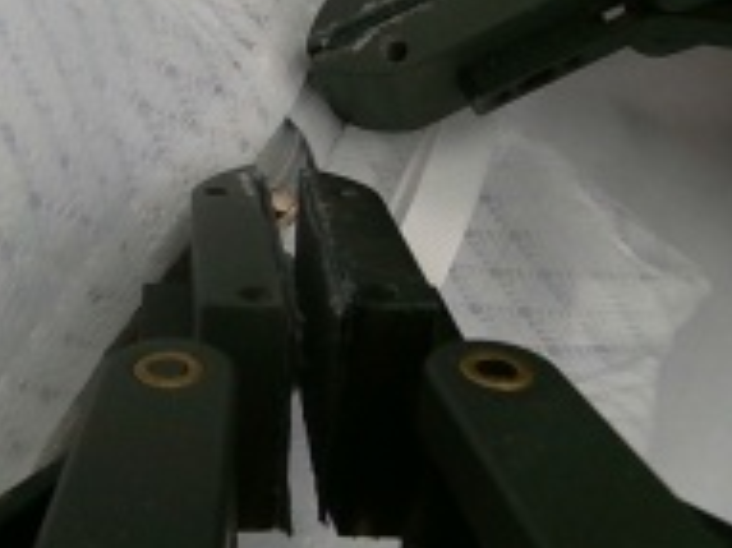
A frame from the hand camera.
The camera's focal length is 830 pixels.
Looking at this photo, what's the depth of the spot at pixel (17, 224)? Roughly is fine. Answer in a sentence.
From where the picture was taken, the spot at pixel (17, 224) is about 10 centimetres away.

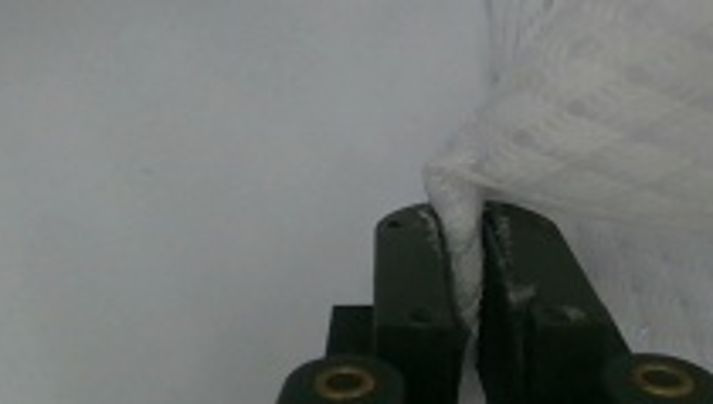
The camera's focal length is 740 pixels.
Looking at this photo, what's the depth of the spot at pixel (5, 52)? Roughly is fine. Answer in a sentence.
From where the picture was taken, the spot at pixel (5, 52) is about 18 centimetres away.

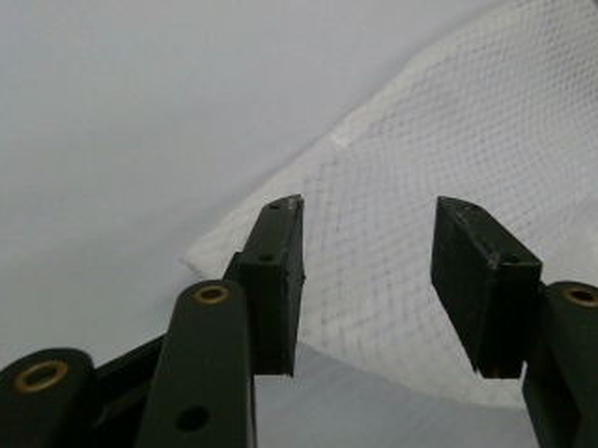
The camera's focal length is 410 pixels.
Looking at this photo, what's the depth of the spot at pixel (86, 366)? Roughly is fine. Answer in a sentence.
From where the picture was taken, the spot at pixel (86, 366) is about 6 centimetres away.

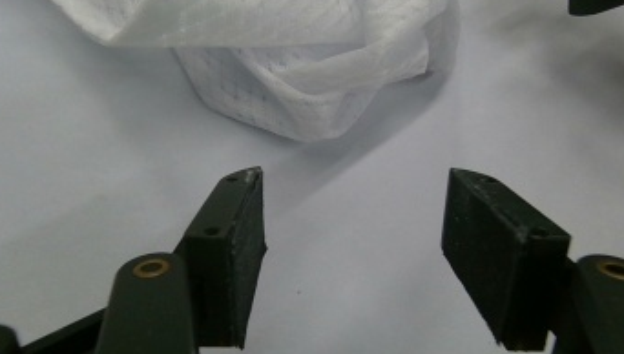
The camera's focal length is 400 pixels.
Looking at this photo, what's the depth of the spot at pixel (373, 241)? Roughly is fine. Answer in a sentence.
From where the picture was taken, the spot at pixel (373, 241) is about 17 centimetres away.

